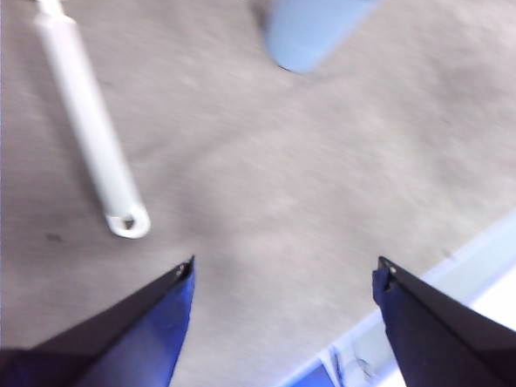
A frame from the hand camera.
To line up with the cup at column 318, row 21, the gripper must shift right.
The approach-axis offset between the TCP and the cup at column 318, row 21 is 0.23 m.
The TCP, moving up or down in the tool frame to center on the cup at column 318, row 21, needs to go 0.09 m up.
